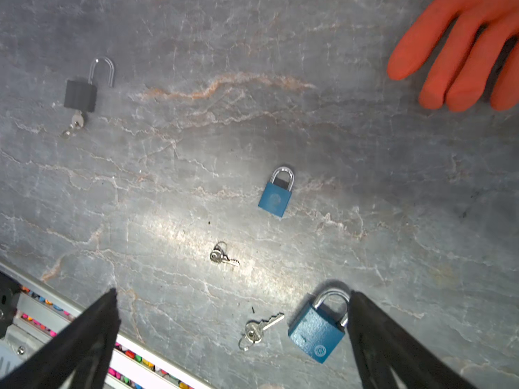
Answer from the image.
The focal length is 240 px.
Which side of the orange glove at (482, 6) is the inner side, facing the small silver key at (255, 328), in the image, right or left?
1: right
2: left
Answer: 2: left
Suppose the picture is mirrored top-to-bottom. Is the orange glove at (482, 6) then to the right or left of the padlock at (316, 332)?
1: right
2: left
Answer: 1: right
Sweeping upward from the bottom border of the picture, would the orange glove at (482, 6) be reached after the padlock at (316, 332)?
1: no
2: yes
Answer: 2: yes
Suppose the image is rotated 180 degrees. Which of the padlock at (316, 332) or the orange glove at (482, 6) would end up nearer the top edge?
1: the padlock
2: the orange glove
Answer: 1: the padlock
